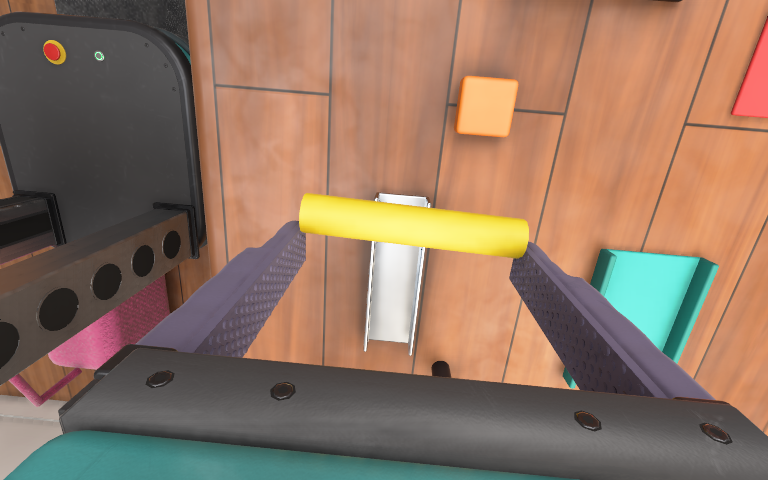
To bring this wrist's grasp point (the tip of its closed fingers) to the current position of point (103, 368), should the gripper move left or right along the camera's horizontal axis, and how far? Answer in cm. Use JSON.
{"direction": "left", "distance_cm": 8.0}

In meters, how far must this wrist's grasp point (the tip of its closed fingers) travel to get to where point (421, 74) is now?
0.170

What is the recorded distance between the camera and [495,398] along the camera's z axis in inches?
2.83

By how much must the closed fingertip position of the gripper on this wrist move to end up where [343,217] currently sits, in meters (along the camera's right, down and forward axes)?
(-0.035, -0.018, -0.021)

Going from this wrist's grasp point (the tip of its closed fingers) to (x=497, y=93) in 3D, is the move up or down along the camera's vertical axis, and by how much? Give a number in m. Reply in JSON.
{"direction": "up", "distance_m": 0.121}

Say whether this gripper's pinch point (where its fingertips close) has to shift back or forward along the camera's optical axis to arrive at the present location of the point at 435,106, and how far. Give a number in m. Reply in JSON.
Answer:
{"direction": "forward", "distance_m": 0.098}

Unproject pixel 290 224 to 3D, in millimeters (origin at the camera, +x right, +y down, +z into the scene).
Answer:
(-51, -8, 196)

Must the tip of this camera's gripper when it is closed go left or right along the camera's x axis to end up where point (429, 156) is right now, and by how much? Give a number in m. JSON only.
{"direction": "right", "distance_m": 0.026}

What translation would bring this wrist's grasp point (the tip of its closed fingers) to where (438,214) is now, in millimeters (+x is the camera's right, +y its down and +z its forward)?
(14, -20, -18)

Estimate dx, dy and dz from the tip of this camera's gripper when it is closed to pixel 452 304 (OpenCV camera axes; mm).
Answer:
(56, 60, 160)

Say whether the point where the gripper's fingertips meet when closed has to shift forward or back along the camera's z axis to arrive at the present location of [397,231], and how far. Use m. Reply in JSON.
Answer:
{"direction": "back", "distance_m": 0.020}

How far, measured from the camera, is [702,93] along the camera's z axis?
0.293 m

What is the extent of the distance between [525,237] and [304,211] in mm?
116

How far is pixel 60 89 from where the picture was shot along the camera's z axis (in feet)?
2.639

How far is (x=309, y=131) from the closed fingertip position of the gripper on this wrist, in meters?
0.170

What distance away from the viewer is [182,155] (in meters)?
0.841

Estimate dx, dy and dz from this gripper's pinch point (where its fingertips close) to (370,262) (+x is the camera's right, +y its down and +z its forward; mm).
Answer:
(-27, 15, 122)

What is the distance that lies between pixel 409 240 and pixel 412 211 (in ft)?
0.051

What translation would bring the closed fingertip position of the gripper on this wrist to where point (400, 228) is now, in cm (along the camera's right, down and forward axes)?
(-0.6, -1.2, -2.1)

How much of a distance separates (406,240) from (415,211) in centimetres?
1.6
